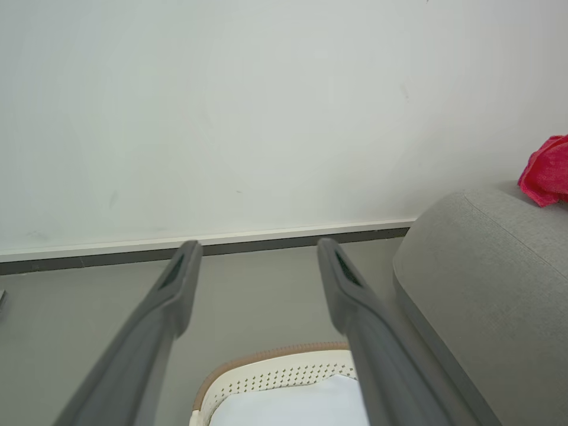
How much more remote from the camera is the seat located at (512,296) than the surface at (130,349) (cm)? About 37.9 cm further away.
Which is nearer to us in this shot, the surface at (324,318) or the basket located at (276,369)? The basket located at (276,369), by the look of it.
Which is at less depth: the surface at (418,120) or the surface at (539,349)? the surface at (539,349)
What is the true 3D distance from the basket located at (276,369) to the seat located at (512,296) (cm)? Looks like 36.8 cm.
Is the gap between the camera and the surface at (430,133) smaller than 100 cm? Yes.
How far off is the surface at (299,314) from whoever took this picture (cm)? 67.7 cm or so.
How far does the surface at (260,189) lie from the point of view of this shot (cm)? Close to 70.9 cm.
